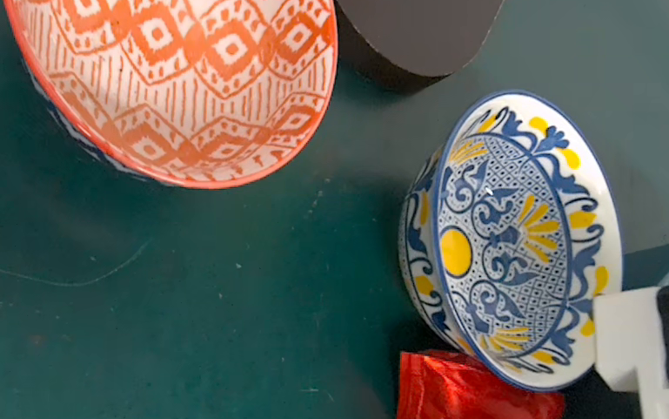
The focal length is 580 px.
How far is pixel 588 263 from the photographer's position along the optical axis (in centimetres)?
29.9

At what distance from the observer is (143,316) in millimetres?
210

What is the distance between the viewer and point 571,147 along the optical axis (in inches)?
11.97

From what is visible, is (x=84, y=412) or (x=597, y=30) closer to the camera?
(x=84, y=412)

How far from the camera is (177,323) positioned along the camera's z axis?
0.218m

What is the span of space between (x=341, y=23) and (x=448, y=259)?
0.114 metres

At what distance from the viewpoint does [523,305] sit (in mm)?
299

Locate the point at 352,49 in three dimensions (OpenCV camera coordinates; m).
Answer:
(0.005, -0.068, 0.289)

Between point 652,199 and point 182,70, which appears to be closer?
point 182,70

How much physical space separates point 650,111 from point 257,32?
329 millimetres

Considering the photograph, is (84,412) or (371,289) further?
(371,289)

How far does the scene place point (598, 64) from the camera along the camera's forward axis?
0.432m

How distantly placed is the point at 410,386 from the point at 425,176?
0.087 meters

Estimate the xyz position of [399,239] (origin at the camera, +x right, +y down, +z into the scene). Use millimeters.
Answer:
(27, 14, 278)

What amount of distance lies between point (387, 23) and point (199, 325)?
158mm

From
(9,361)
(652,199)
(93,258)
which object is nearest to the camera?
(9,361)

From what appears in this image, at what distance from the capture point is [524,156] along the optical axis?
30.2 centimetres

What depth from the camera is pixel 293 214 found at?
263 millimetres

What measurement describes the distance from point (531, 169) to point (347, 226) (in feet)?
0.297

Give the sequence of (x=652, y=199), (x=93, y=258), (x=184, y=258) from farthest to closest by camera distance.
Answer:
1. (x=652, y=199)
2. (x=184, y=258)
3. (x=93, y=258)

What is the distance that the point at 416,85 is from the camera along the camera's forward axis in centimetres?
30.9

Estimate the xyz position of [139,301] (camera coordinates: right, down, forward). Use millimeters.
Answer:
(-74, 33, 210)

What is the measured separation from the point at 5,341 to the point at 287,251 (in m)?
0.122
